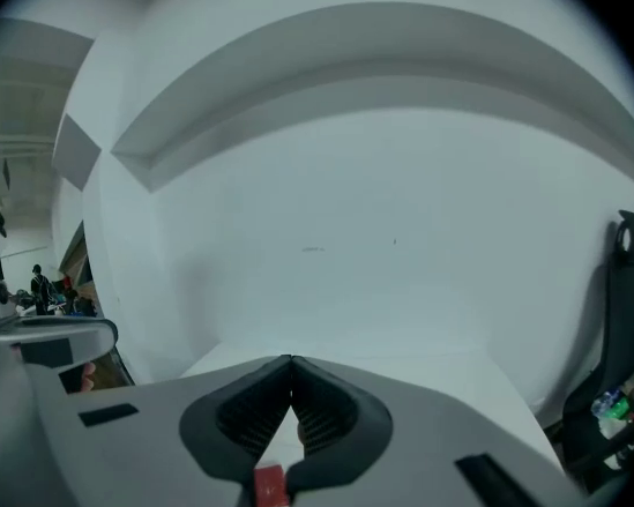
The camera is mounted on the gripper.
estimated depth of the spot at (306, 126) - 337 mm
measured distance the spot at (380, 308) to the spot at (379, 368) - 139 mm
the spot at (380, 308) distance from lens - 362 mm
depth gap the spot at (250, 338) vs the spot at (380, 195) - 115 mm
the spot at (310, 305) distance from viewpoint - 393 mm
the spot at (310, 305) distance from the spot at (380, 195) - 279 mm
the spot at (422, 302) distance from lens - 342 mm
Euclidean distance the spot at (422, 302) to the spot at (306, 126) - 447 mm
